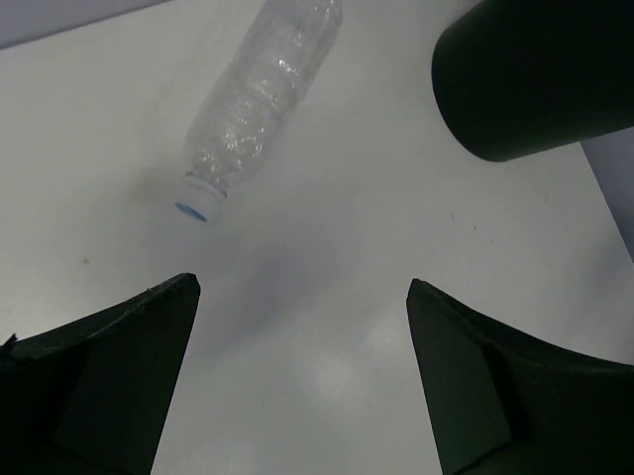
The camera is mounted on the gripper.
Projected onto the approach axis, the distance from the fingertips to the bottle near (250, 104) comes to 16.6 cm.
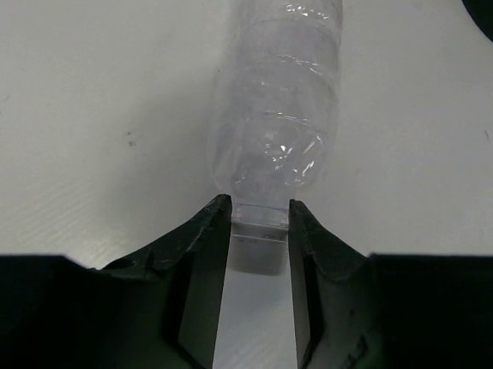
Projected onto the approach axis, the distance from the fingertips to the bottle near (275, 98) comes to 7.0 cm.
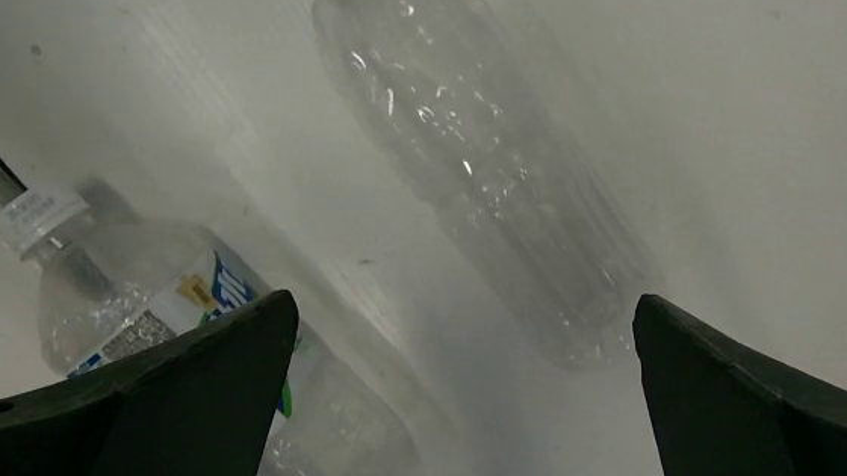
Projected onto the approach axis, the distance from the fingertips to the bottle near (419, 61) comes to 13.2 cm.
